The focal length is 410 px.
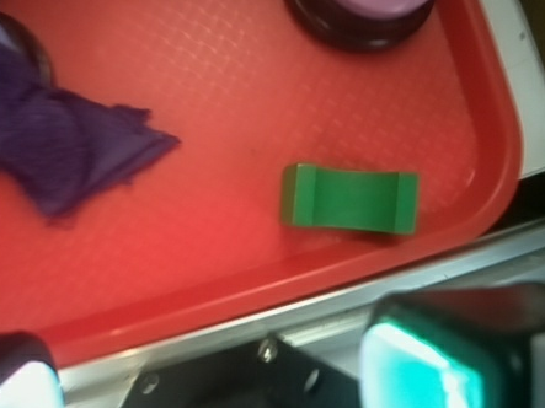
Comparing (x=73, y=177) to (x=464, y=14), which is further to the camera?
(x=464, y=14)

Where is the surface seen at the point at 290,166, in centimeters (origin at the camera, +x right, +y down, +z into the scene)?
(1.0, -1.9, 21.0)

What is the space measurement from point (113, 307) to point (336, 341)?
0.12 m

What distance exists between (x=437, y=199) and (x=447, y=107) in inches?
2.11

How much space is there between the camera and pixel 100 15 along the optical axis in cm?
21.1

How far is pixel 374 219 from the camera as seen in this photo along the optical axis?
21.4 cm

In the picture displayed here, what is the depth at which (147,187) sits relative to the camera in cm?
21.2

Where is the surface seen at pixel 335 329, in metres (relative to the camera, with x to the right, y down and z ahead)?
(0.033, 0.065, 0.214)

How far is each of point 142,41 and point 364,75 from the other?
4.93 inches

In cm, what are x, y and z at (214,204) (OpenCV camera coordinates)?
(-3.1, 0.0, 21.8)

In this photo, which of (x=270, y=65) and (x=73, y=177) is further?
(x=270, y=65)

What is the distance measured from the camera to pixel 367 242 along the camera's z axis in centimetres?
22.5

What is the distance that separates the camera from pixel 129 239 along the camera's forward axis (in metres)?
0.21

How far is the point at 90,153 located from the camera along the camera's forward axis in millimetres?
186

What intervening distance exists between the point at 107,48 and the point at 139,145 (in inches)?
2.41

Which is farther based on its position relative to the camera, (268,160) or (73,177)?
(268,160)

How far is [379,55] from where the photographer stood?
238 millimetres

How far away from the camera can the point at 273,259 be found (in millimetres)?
223

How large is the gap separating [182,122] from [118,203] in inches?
2.19

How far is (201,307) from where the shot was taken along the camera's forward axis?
0.20m

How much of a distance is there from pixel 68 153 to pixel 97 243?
0.185 ft
